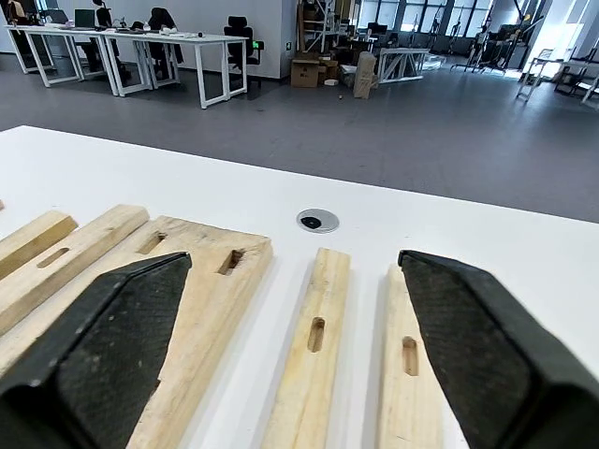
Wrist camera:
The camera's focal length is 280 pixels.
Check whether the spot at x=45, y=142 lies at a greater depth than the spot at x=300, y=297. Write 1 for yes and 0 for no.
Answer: 1
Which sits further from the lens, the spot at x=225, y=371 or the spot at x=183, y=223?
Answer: spot at x=183, y=223
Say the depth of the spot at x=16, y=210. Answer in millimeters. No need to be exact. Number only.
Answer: 363
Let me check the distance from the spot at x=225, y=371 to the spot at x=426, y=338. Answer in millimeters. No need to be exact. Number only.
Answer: 178
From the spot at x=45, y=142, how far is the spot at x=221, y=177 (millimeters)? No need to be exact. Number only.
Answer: 374
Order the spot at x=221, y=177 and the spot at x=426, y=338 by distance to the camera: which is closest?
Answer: spot at x=426, y=338
